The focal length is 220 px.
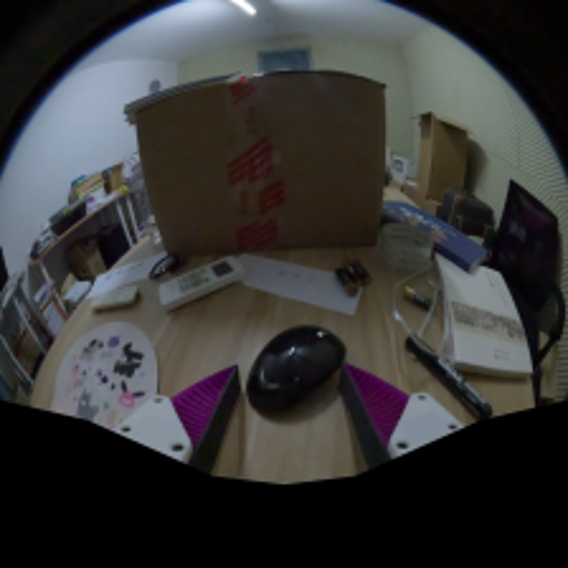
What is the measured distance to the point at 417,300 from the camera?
0.262 metres

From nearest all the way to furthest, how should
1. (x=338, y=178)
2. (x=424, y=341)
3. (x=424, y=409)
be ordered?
1. (x=424, y=409)
2. (x=424, y=341)
3. (x=338, y=178)

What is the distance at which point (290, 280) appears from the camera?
1.069 feet

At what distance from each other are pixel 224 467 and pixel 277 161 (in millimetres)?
376

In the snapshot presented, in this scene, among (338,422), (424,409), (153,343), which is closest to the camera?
(424,409)

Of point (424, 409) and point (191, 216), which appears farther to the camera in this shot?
point (191, 216)

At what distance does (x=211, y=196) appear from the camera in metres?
0.329

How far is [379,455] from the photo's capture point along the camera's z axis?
6.3cm

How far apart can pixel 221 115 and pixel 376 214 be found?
302 millimetres

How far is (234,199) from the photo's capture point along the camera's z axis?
13.12 inches

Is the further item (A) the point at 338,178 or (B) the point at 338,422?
(A) the point at 338,178

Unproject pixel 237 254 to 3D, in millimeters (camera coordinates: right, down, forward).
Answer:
(-86, -52, 396)

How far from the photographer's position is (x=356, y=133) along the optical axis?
0.264m

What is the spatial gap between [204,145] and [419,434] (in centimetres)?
38.9

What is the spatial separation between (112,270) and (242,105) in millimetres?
448

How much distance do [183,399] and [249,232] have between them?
0.312 metres

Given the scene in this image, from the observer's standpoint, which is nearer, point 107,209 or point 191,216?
point 191,216

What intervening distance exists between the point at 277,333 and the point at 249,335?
3.2 centimetres

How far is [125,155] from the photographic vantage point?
203.1 centimetres

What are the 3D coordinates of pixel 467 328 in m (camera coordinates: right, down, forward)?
(0.227, 0.055, 0.197)

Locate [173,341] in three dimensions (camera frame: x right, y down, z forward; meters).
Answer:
(-0.137, 0.071, 0.244)

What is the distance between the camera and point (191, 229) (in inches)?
14.43

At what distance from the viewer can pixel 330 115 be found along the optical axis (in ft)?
0.814
